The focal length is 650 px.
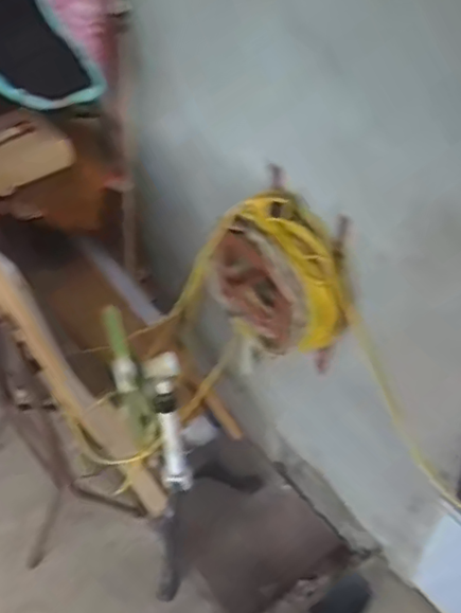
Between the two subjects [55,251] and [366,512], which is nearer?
[366,512]

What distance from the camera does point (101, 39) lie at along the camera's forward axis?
1478 millimetres

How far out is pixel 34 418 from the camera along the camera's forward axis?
5.709 ft

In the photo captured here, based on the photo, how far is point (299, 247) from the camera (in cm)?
125.1

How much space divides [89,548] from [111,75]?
1.180 metres

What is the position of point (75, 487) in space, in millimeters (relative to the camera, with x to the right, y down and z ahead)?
(-409, 478, 1704)

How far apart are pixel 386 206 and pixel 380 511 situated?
0.724m

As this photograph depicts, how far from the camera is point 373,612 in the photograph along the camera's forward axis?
56.10 inches

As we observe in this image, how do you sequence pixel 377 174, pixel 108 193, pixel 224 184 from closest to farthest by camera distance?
pixel 377 174, pixel 224 184, pixel 108 193

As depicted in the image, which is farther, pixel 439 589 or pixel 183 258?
pixel 183 258

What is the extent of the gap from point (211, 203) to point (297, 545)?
920mm

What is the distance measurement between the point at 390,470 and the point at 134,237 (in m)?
0.877

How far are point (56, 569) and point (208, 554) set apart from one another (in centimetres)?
38.3

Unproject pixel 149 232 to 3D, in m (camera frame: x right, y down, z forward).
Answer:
(-0.215, -0.198, 1.715)

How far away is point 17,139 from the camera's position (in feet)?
5.583

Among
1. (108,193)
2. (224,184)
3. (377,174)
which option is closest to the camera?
(377,174)

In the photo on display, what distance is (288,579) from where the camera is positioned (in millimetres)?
1664

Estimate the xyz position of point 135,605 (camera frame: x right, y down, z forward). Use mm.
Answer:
(-236, 737, 1594)

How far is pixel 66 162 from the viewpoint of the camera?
167.3cm

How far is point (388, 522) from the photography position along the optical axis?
1.520 meters

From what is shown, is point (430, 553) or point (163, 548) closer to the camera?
point (430, 553)

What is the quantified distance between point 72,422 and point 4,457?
34.7 centimetres

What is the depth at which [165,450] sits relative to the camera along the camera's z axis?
1.537 m
